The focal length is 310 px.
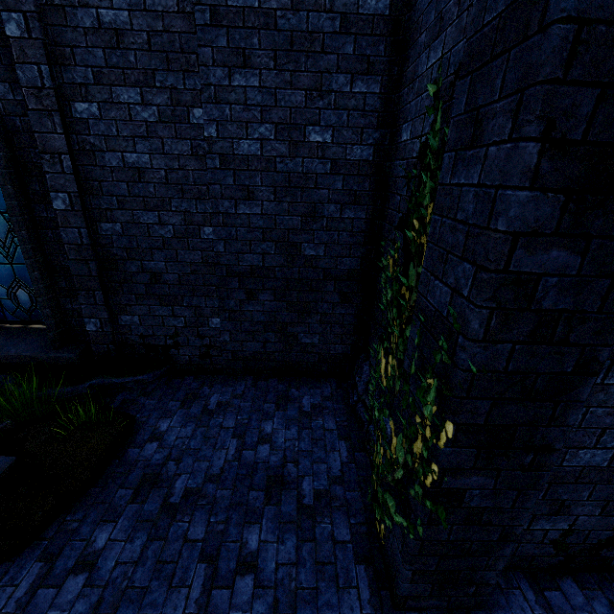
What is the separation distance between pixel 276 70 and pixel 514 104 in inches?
138

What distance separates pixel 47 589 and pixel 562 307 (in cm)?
446

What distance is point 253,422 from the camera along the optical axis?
4.57 m

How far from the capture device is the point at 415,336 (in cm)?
232

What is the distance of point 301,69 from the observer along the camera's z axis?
383 centimetres

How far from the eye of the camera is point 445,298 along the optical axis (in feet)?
6.13

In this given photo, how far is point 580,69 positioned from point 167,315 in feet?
17.4

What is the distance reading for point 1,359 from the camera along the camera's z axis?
4.96 m

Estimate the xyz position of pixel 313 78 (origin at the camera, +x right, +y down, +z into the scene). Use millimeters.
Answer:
(78, -2878, 3861)

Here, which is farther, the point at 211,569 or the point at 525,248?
the point at 211,569

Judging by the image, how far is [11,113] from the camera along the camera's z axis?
3.97 meters

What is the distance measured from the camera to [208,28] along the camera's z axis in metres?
3.65

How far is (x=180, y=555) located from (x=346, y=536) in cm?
164

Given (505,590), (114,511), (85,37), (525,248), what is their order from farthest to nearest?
1. (85,37)
2. (114,511)
3. (505,590)
4. (525,248)

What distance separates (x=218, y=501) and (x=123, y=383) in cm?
271

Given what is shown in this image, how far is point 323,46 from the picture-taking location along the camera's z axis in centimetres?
374

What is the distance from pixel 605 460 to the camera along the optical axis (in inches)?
93.4

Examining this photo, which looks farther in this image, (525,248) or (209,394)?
(209,394)

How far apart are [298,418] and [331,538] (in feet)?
5.62

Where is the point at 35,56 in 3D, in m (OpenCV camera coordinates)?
(-3.26, -3.01, 3.68)

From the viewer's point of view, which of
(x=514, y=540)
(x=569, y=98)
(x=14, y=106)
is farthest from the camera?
(x=14, y=106)

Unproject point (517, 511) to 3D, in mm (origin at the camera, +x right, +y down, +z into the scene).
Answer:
(1472, 1432, 2146)

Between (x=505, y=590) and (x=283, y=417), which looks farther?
(x=283, y=417)
